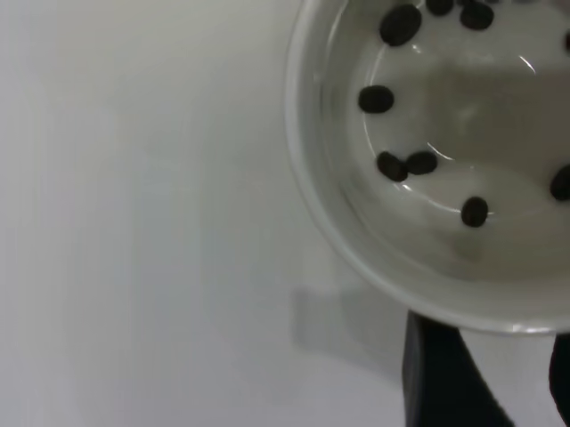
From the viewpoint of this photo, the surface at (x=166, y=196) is 8.7 in away.
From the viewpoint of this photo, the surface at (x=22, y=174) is 9.2 in away.
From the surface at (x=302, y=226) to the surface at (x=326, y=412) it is 3.1 in.
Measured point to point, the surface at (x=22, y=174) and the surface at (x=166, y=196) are 2.6 in apart.
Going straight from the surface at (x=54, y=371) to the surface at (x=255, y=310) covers 4.0 in.
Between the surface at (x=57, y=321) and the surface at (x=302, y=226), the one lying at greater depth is the surface at (x=57, y=321).
